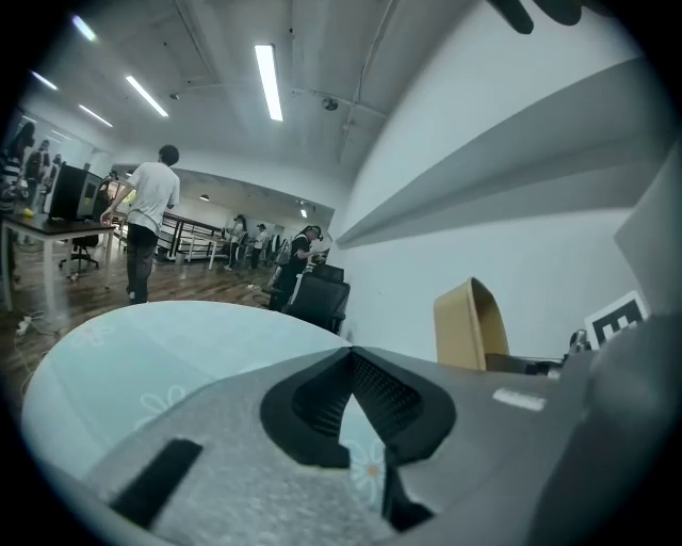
1. How far apart are the spot at (270, 217) and the spot at (364, 224) in real space, point to point?
(A) 33.5 metres (B) 5.3 metres (C) 18.1 metres (D) 9.8 metres
B
2. The spot at (355, 130) is how far from the camera?
(A) 10.5 metres (B) 3.4 metres (C) 6.0 metres (D) 2.0 metres
D
3. For this image, determine the depth of the spot at (345, 188).
(A) 3.1 metres (B) 1.6 metres
A
4. Can you estimate how far the spot at (345, 188) is from the spot at (355, 130)?
(A) 0.8 metres (B) 1.2 metres (C) 2.5 metres (D) 1.7 metres
B
5. What is the distance between the camera and the spot at (434, 224)?
(A) 0.1 metres (B) 0.3 metres (C) 0.2 metres (D) 0.6 metres
D
6. What's the range from the camera to the spot at (364, 224)?
(A) 1.4 metres (B) 6.1 metres (C) 2.9 metres
A
7. Does the spot at (387, 235) appear deeper in the image than the spot at (298, 226)?
(A) Yes (B) No
B
8. Has the spot at (270, 217) got more than 10 metres of space between it and the camera?
(A) Yes (B) No
B
